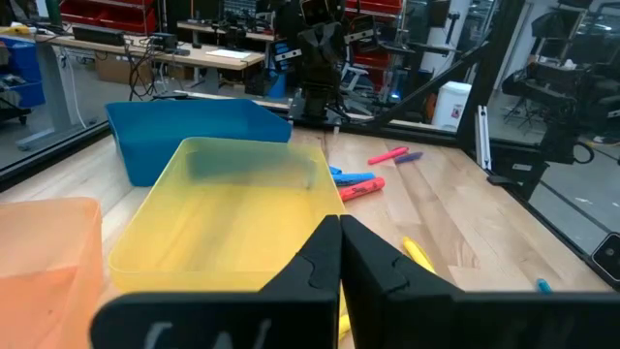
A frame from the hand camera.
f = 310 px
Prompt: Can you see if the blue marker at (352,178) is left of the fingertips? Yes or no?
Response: no

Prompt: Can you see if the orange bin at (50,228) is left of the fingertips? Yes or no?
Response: yes

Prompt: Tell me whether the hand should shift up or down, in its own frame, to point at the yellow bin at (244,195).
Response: down

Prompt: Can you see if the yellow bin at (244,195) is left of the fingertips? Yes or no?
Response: yes

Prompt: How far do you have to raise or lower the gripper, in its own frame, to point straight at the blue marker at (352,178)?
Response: 11.6 cm down

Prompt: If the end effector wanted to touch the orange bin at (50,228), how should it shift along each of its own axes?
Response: 23.5 cm left; 7.7 cm down; 13.8 cm forward

